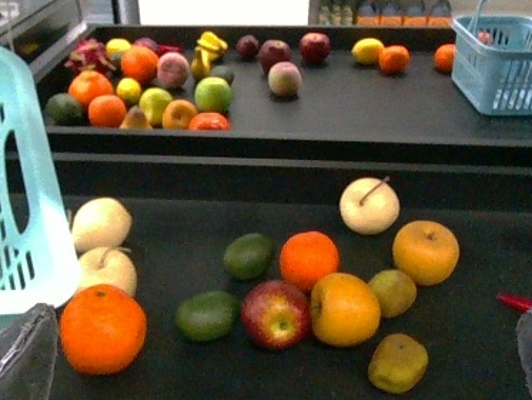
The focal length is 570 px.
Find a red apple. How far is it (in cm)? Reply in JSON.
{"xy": [275, 306], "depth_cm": 63.4}
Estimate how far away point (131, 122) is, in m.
1.090
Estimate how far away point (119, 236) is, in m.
0.807
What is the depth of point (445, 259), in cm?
72.7
